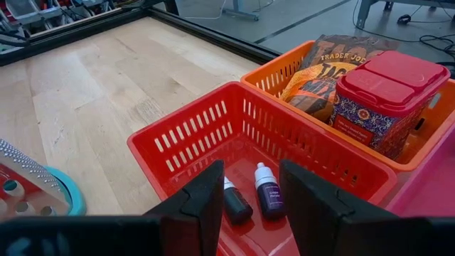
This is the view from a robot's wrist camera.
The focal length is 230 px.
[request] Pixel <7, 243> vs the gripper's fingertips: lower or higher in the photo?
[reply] Pixel <7, 243> is lower in the photo.
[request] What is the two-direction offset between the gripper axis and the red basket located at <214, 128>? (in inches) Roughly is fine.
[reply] Go 1 in left and 1 in down.
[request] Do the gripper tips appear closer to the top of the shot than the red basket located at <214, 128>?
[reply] No.
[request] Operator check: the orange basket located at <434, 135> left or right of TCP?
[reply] That's right.
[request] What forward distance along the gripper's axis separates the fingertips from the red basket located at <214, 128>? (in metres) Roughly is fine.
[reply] That'd be 0.11 m.
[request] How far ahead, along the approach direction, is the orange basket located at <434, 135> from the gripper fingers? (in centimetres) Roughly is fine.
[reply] 4 cm from the fingertips.
